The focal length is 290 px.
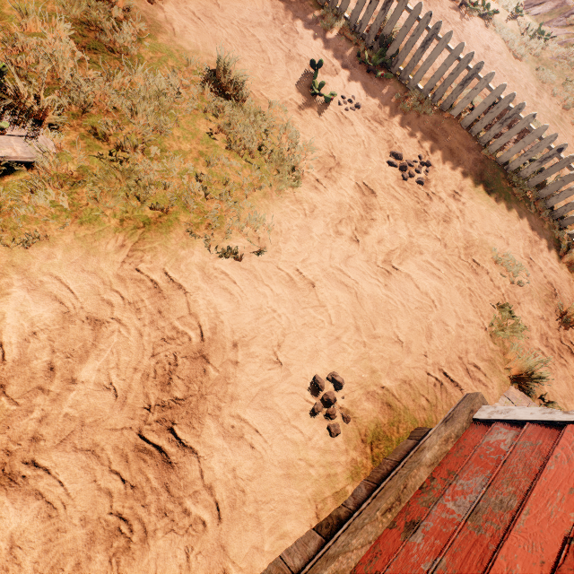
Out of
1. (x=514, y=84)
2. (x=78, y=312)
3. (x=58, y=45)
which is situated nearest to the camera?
(x=78, y=312)

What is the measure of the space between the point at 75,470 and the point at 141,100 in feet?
11.7

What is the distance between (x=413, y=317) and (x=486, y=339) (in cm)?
115

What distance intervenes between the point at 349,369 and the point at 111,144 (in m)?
3.39

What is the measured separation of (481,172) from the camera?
212 inches

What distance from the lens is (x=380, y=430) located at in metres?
2.69

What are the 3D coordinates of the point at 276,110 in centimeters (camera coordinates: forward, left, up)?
(413, 15, 254)

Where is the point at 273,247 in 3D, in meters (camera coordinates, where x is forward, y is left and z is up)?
(3.29, 0.16, 0.46)

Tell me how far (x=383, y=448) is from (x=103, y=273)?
297 cm

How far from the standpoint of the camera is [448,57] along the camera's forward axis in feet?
16.9

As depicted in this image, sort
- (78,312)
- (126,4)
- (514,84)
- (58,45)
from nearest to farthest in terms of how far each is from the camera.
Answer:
(78,312) < (58,45) < (126,4) < (514,84)

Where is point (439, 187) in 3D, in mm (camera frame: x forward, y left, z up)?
(4969, -2647, 1716)

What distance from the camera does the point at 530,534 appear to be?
127 centimetres

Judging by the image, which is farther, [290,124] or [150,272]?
[290,124]

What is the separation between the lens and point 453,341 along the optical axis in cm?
341

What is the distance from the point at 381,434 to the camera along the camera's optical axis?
2.68m

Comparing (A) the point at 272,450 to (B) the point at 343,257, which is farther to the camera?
(B) the point at 343,257

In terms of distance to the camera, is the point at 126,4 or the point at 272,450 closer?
the point at 272,450

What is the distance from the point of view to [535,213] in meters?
5.30

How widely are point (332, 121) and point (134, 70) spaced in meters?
2.78

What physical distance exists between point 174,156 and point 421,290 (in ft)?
11.1

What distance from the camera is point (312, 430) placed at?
2.58 metres

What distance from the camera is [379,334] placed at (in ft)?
10.6
